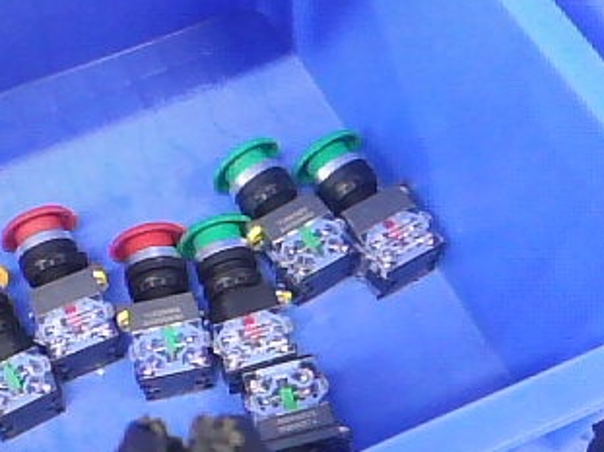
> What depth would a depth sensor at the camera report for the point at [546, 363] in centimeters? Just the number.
41.0
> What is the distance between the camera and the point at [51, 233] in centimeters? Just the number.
43.8
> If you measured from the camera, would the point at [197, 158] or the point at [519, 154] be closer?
point at [519, 154]
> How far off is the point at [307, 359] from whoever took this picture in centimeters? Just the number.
41.3
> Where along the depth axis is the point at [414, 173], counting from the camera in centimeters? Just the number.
45.7
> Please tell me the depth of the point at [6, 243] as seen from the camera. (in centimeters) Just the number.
44.4
